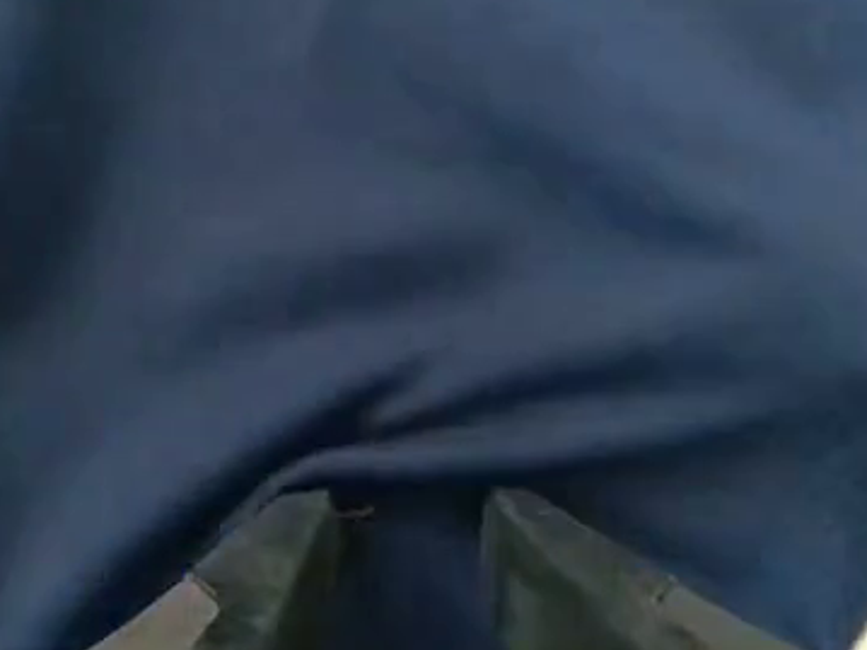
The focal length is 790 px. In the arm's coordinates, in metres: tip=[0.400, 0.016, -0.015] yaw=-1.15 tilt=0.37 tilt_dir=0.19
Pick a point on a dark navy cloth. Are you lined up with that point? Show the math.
Dark navy cloth: at (85, 238)
Going straight down, the gripper lands at: (413, 522)
Offset right in the picture ≈ -0.045 m
Offset up in the picture ≈ 0.039 m
Picture right, in the arm's axes = (cos(yaw), sin(yaw)) = (cos(-1.15), sin(-1.15)) = (0.408, -0.913)
Picture up, in the arm's axes = (-sin(yaw), cos(yaw)) = (0.913, 0.408)
Move = offset right × picture right + offset up × picture up = -0.045 × (0.408, -0.913) + 0.039 × (0.913, 0.408) = (0.017, 0.057) m
Goal = tip + move = (0.400, 0.016) + (0.017, 0.057) = (0.417, 0.073) m
Distance to move = √(0.017² + 0.057²) = 0.059 m
Lined up (within 0.02 m)? 0.059 ≥ 0.02, so no
